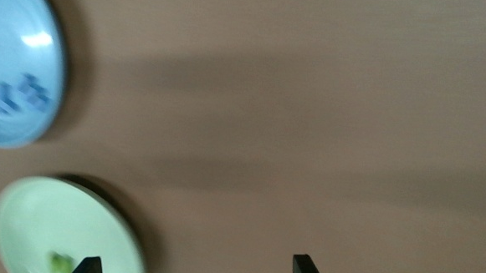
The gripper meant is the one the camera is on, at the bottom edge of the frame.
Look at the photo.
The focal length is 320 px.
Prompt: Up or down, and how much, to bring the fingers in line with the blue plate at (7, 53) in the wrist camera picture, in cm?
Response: up: 13.1 cm

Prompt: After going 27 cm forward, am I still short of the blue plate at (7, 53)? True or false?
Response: false

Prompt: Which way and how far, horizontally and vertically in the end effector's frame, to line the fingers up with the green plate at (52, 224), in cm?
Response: left: 18.6 cm / down: 6.2 cm

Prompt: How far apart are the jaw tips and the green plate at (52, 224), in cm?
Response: about 29.0 cm

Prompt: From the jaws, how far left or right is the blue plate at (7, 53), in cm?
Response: left: 20.8 cm

